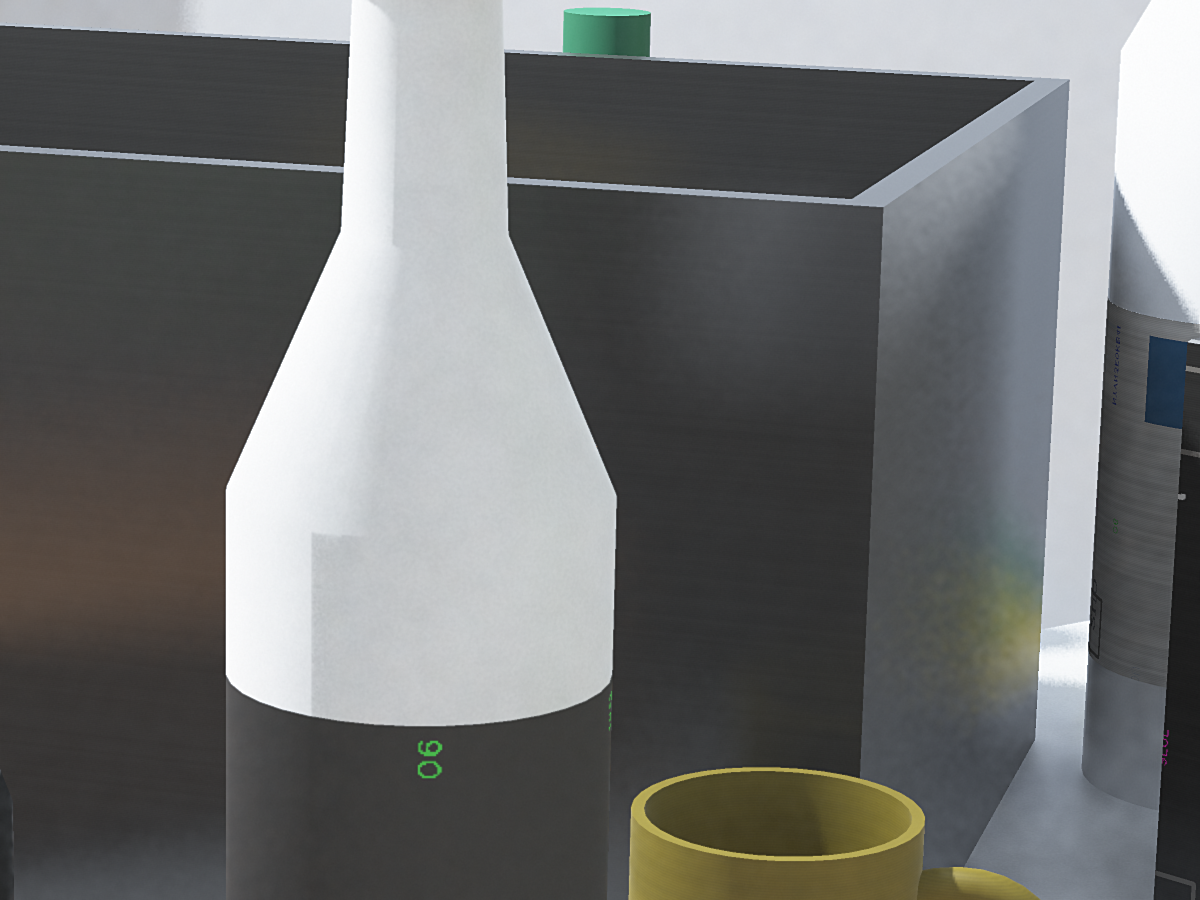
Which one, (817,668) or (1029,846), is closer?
(817,668)

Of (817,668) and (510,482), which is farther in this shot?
(817,668)

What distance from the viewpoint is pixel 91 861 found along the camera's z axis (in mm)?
916

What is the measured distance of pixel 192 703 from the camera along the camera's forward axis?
35.37 inches

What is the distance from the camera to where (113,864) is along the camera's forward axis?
915 millimetres

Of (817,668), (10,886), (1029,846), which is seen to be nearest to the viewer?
(10,886)

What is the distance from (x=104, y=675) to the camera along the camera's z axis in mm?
904

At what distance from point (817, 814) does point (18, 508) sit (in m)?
0.227

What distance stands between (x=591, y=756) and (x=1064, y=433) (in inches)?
118.58

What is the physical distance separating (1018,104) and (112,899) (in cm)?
35.7

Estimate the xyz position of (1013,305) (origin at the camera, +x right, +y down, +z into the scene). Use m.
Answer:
(0.123, -0.043, 1.028)

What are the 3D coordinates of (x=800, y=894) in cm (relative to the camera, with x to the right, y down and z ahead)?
(4.5, 9.9, 77.2)

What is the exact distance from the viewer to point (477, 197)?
650 millimetres

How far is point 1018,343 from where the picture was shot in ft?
3.425

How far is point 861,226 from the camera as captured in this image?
82.4 cm

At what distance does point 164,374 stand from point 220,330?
0.020 metres

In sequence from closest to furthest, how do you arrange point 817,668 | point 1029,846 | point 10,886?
point 10,886
point 817,668
point 1029,846

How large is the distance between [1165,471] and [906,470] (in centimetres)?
20.4

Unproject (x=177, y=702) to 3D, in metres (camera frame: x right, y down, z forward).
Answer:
(-0.110, 0.066, 0.900)

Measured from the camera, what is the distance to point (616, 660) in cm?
86.3

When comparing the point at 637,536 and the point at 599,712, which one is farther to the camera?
the point at 637,536

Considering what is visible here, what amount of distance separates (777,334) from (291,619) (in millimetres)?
220

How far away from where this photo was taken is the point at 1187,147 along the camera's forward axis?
103.7 cm
